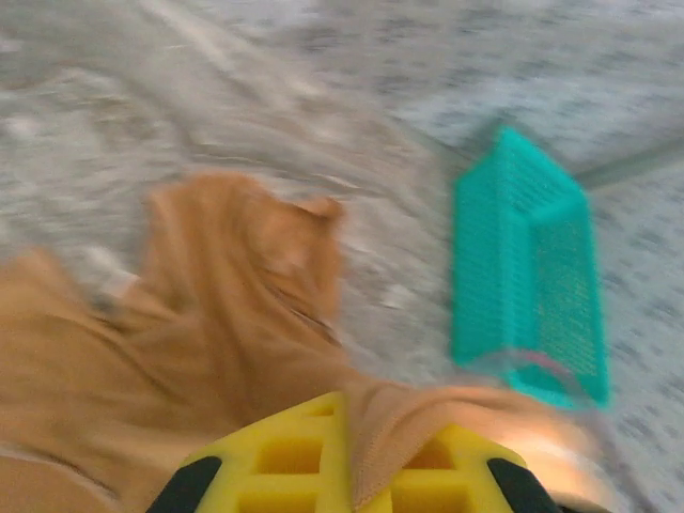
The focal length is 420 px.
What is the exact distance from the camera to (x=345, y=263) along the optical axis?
47.0cm

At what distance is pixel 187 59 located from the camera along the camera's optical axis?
0.401 metres

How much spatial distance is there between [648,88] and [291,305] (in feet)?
1.768

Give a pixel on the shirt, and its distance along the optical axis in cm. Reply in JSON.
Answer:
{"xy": [214, 321], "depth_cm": 33.5}

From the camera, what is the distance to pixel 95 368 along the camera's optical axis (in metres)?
0.291

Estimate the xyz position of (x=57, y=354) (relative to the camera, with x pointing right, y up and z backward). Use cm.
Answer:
(-19.6, -6.6, -28.1)

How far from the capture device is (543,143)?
66.6cm

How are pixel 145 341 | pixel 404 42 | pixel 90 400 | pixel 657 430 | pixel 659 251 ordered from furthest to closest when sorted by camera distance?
pixel 659 251 > pixel 657 430 > pixel 404 42 > pixel 145 341 > pixel 90 400

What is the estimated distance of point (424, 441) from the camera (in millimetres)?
70

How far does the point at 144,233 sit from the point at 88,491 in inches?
7.30

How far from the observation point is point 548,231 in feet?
2.333

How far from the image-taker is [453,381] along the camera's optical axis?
0.542 m

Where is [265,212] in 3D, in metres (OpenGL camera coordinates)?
(-0.076, 0.042, -0.393)

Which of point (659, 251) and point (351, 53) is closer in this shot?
point (351, 53)

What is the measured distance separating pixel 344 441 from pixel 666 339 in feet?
2.436

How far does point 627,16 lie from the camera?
437mm

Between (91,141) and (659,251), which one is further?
(659,251)

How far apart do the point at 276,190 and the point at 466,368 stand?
0.319 m
